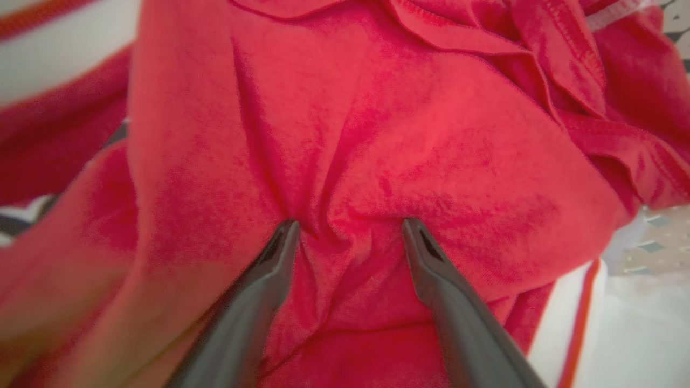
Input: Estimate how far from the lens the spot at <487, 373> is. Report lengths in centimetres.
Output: 5.5 centimetres
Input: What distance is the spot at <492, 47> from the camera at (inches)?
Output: 4.4 inches
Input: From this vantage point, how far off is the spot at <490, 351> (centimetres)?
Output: 5.8 centimetres
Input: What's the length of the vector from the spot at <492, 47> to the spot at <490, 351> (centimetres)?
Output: 11.9 centimetres
